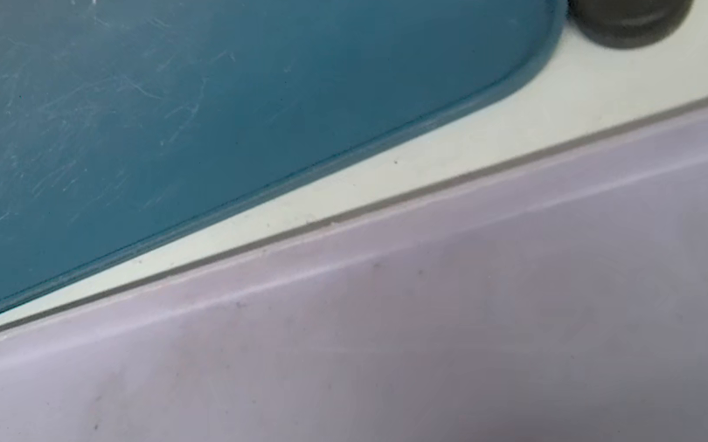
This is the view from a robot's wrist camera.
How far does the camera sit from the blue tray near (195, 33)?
10.5 inches.
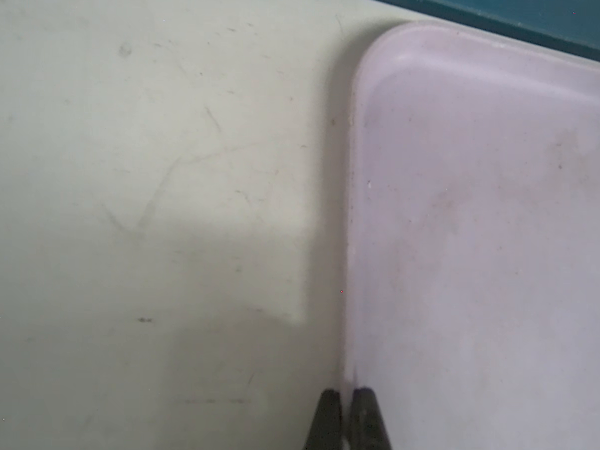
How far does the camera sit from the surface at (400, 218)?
4.2 inches.
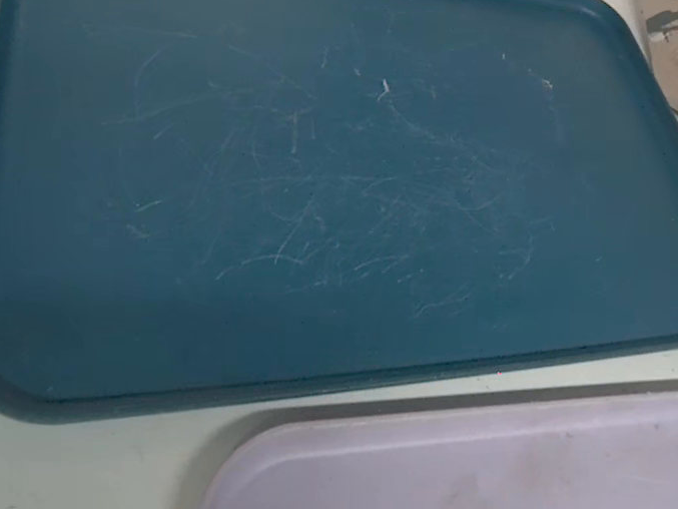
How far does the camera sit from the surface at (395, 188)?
13.5 inches.
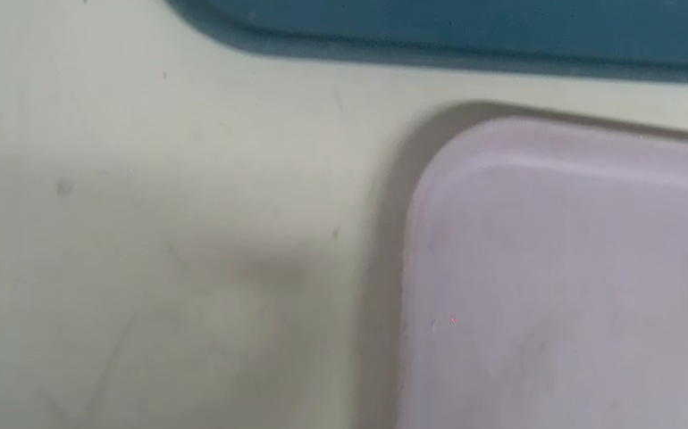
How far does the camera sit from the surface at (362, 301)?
6.2 inches.
